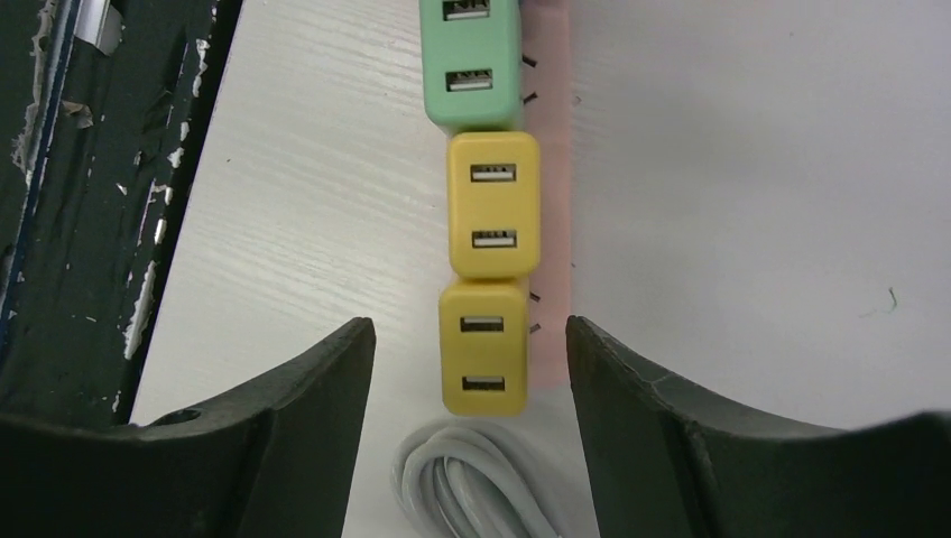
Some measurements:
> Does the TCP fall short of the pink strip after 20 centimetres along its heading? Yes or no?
No
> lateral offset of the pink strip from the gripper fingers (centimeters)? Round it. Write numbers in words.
Right: three centimetres
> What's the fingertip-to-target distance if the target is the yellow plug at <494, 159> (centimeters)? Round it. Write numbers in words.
Five centimetres
